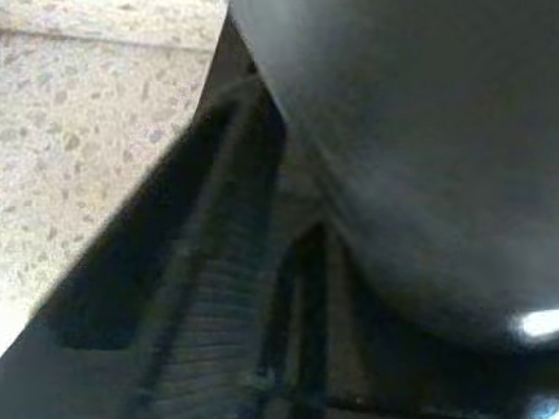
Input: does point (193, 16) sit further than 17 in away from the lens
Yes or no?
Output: No
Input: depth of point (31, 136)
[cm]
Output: Estimated at 24.4 cm.
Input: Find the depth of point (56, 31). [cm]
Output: It's about 25.3 cm away.
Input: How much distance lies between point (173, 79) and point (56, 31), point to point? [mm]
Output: Roughly 37 mm in a straight line.
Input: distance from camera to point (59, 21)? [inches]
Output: About 9.7 in.
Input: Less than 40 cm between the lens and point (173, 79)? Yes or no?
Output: Yes
